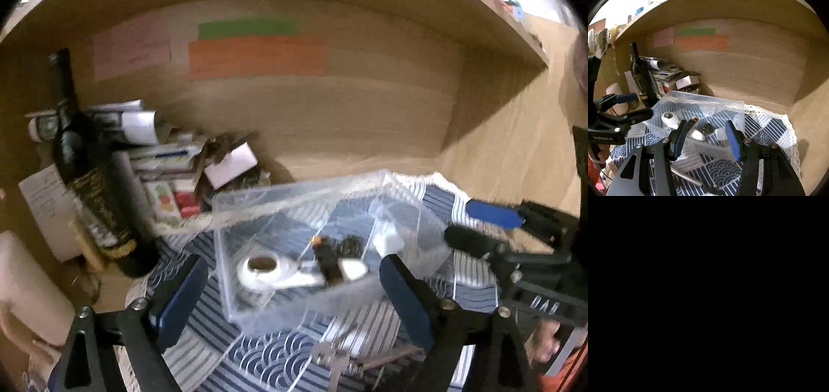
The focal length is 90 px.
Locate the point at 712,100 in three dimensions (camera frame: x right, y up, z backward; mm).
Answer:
(20, -2, -307)

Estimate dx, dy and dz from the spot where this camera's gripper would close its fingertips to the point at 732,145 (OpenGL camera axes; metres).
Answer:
(0.026, -0.009, 0.046)

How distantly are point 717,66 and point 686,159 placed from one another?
12.64 inches

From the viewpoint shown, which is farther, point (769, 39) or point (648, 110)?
point (769, 39)

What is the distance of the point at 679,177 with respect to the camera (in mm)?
153

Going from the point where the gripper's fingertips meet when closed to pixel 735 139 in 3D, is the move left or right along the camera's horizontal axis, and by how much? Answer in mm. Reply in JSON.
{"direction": "right", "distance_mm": 27}

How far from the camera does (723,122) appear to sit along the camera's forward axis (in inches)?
11.61

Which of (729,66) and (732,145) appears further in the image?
(729,66)

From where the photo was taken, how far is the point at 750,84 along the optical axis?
318 mm

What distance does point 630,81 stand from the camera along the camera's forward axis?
34.8 cm

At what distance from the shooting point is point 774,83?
0.270 metres

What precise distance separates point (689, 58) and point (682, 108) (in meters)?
0.210

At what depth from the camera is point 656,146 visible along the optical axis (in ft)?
0.213

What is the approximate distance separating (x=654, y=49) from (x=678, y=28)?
0.196 metres

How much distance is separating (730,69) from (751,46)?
11.7 centimetres

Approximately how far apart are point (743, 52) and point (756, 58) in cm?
4.7

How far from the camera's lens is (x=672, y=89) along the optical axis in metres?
0.365

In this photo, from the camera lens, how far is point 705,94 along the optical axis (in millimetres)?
428

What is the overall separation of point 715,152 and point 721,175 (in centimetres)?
6.6

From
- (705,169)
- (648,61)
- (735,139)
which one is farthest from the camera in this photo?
(648,61)

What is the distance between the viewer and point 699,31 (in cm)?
27.6

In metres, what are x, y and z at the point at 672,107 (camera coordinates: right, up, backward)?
(-0.135, -0.029, -0.350)

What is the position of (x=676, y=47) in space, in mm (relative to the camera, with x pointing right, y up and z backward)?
(-134, 230, -350)

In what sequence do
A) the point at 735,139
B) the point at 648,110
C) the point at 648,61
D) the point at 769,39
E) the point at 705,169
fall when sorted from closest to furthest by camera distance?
the point at 735,139 < the point at 648,110 < the point at 705,169 < the point at 769,39 < the point at 648,61

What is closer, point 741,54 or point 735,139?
point 735,139

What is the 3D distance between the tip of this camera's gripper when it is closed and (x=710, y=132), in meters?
0.146

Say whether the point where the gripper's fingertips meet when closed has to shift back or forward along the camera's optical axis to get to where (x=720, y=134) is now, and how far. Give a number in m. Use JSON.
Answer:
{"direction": "forward", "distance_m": 0.091}
